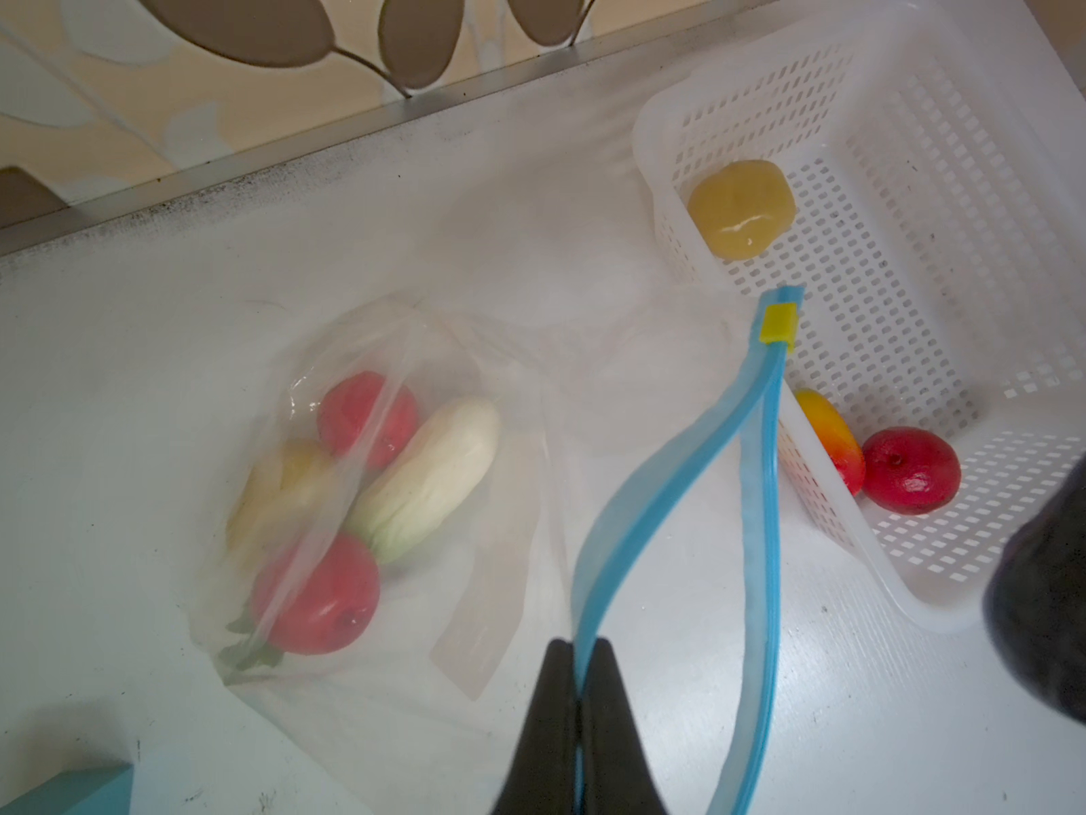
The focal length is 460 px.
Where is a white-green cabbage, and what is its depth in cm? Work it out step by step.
Pixel: (431, 473)
Endpoints: (401, 451), (460, 504)
Span in pixels = √((460 - 401)² + (504 - 451)²) = 79 px
Real span ≈ 5.1 cm
Depth = focal length × real span / span in pixels = 460 × 5.1 / 79 = 29.7 cm
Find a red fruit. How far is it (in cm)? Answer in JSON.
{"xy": [909, 469], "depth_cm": 31.9}
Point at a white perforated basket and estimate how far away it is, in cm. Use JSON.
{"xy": [987, 211], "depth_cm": 34.3}
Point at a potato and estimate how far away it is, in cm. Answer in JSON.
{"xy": [275, 479], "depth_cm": 30.2}
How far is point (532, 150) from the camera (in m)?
0.392
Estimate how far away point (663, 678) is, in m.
0.332
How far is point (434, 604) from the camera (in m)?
0.324
